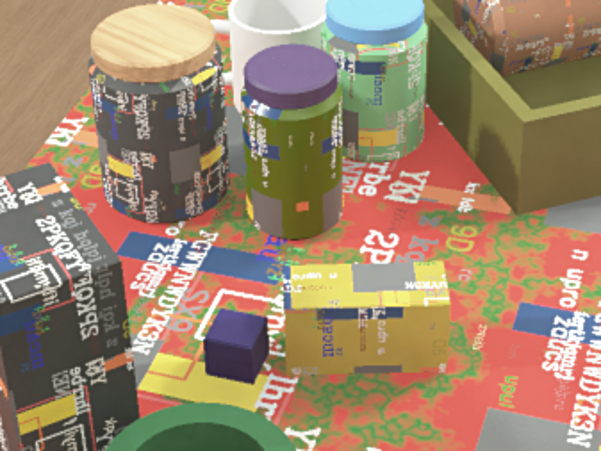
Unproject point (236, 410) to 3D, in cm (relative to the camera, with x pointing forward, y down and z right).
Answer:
(79.1, 9.9, -3.4)

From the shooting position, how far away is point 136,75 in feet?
3.055

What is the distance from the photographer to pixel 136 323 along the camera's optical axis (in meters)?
0.923

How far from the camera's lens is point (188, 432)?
2.586ft

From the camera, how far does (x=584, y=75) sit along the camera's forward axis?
1139 millimetres

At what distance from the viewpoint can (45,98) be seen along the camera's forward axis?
2721mm

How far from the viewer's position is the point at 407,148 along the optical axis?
1052 mm

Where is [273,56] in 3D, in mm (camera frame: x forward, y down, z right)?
(947, -109, -17)

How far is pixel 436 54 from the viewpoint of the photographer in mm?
1077

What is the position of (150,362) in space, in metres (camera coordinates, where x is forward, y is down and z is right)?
(0.894, 0.083, -0.091)

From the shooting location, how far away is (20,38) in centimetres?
290.6

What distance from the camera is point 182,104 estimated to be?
94.5 centimetres
